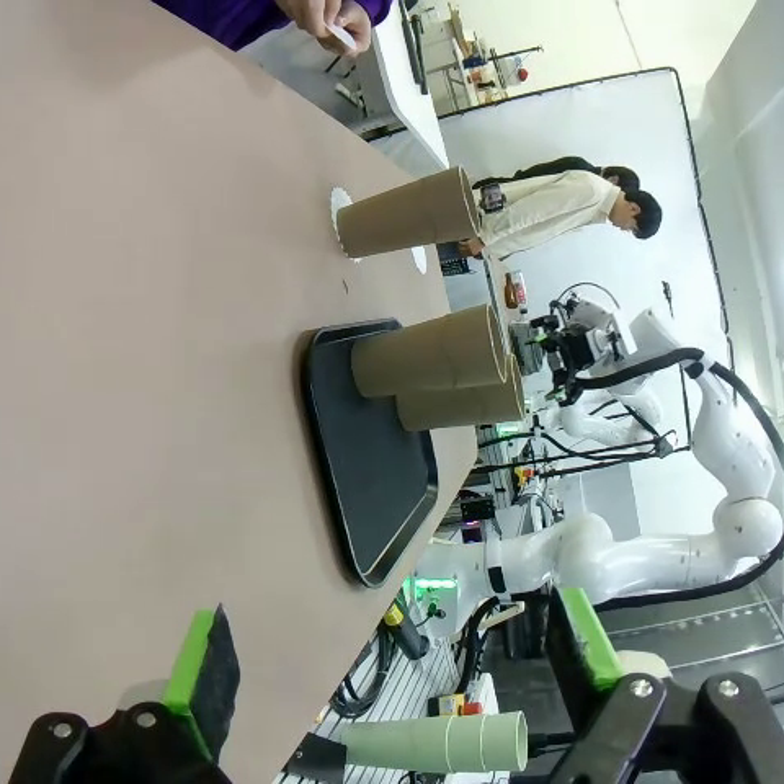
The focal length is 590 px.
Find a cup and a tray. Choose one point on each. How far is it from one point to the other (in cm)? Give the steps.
Cup: at (427, 211), depth ≈ 63.7 cm
Tray: at (379, 472), depth ≈ 66.3 cm
Difference in the image plane ≈ 29.6 cm
Depth difference = 66.3 - 63.7 = 2.6 cm
Total distance = sqrt(difference in the image plane^2 + depth difference^2) = sqrt(29.6^2 + 2.6^2) = 29.7 cm
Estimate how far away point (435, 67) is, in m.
3.778
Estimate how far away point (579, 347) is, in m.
1.002
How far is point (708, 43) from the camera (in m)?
3.253
